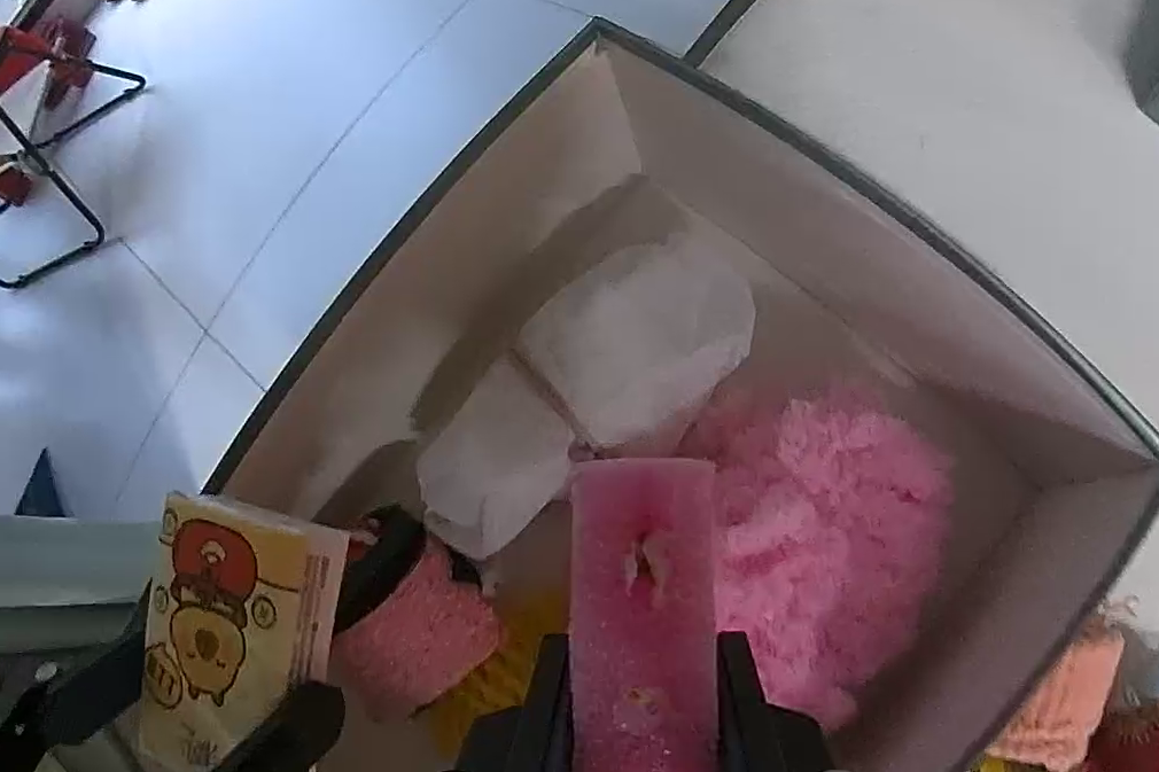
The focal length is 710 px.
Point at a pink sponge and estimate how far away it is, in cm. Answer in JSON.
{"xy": [642, 578], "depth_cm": 10.2}
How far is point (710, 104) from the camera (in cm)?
17.1
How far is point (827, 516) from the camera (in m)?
0.188
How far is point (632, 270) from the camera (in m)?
0.213
